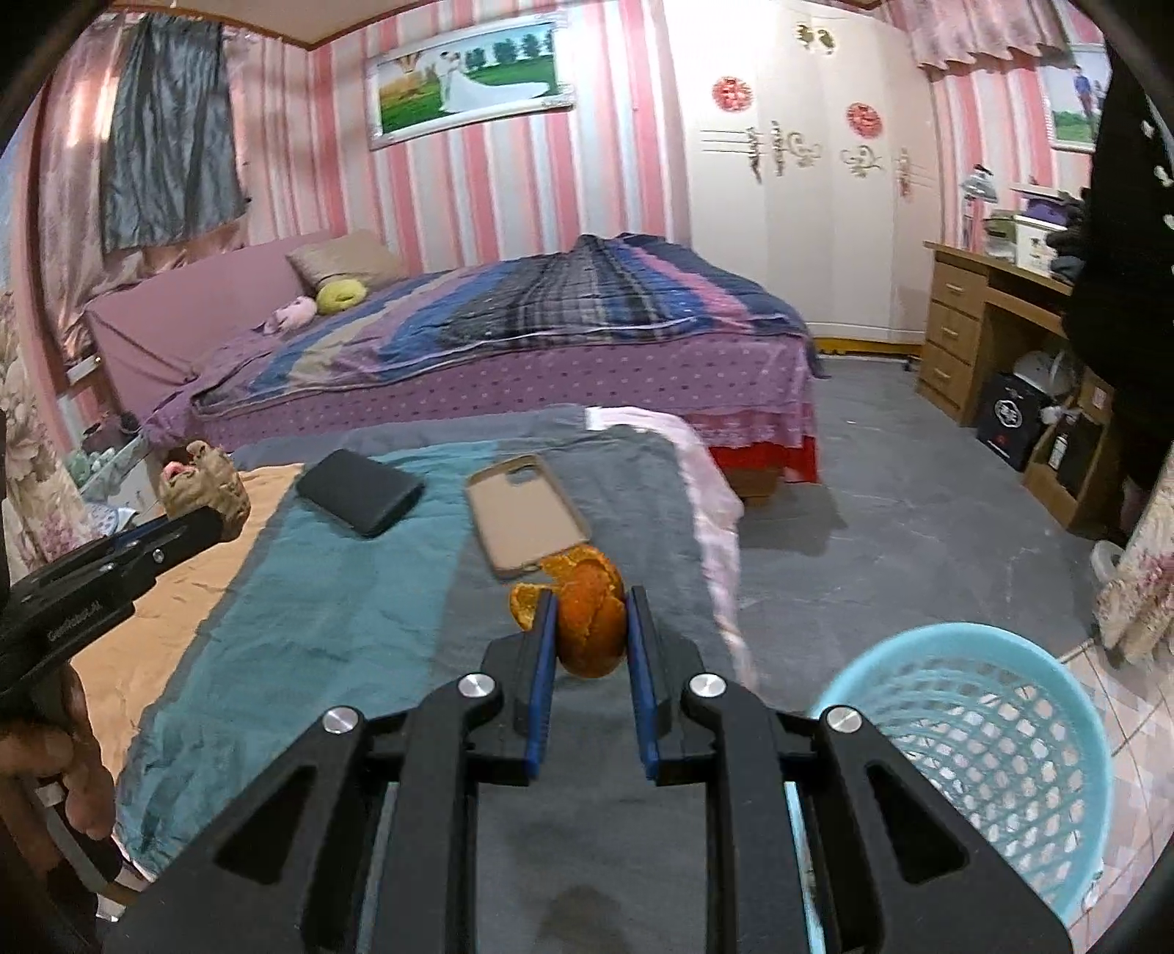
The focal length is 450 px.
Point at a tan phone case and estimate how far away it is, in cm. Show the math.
Location: (525, 514)
Edges: (477, 535), (561, 493)
Apparent size = √((561 − 477)² + (535 − 493)²) = 94 px
Real size ≈ 7.9 cm
Distance from the camera = focal length × real size ÷ apparent size = 450 × 7.9 ÷ 94 = 37.8 cm
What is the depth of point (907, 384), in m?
1.777
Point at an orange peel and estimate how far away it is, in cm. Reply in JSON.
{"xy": [588, 621], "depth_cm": 10.7}
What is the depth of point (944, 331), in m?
1.426
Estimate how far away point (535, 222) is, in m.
2.427
